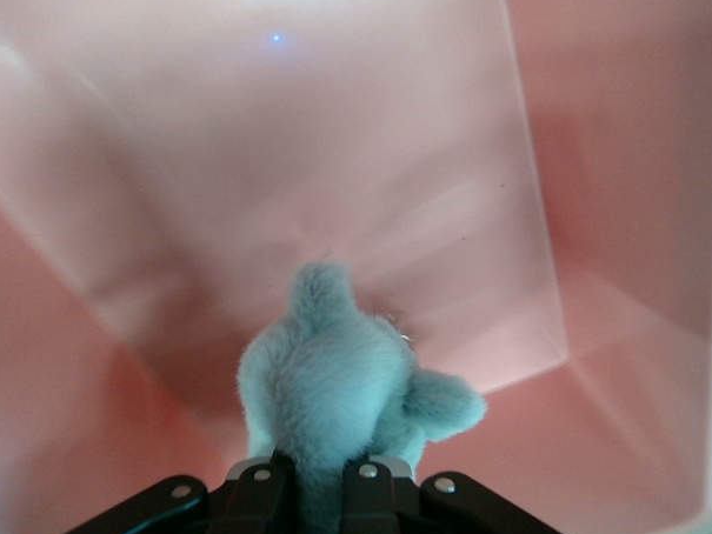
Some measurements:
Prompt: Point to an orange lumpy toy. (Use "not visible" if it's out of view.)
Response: not visible

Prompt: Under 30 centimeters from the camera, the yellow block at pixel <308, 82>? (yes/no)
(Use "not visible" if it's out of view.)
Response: not visible

Prompt: In this picture, how far from the camera is the pink bin at pixel <637, 220>? (Unit: cm)
(Use "not visible" if it's out of view.)
Response: 15.6 centimeters

